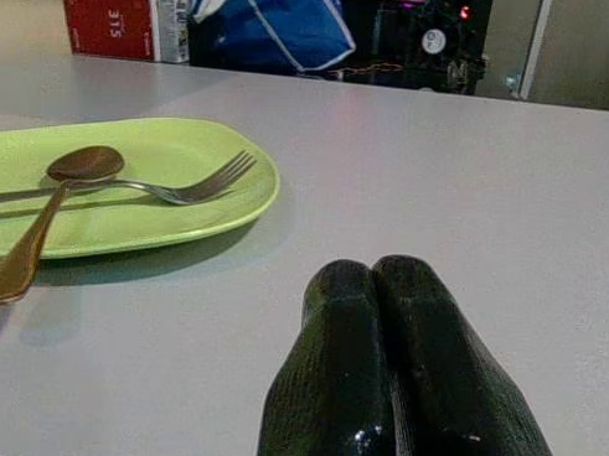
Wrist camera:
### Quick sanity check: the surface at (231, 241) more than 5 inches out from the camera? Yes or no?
yes

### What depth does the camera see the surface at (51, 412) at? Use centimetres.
16.9

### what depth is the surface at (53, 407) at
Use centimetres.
17.1

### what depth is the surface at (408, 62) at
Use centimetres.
109.3

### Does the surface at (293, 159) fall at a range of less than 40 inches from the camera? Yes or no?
yes

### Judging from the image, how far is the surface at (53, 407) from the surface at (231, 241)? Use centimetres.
12.4

